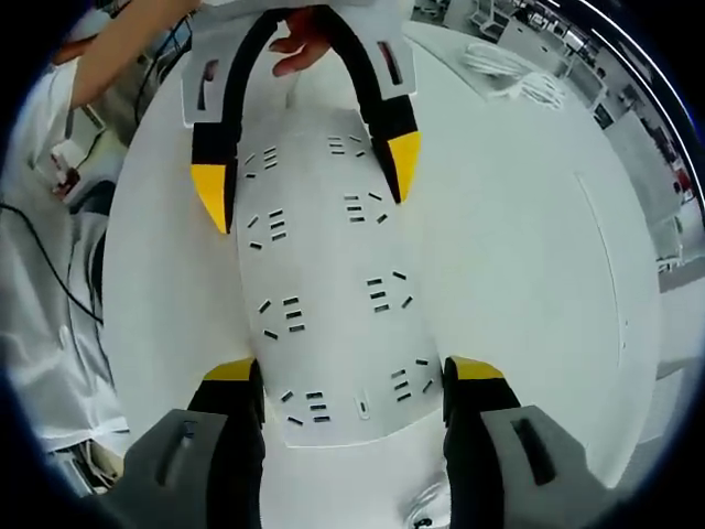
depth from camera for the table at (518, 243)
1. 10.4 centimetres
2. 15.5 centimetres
2
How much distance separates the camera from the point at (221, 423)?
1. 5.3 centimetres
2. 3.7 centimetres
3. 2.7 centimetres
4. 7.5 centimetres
1
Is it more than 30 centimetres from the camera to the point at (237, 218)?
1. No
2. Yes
1
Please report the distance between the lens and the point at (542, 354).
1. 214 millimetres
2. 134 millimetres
2
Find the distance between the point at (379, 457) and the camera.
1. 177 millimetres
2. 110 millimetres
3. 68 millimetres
2
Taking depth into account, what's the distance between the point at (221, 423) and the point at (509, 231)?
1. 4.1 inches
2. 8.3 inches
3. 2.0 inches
2
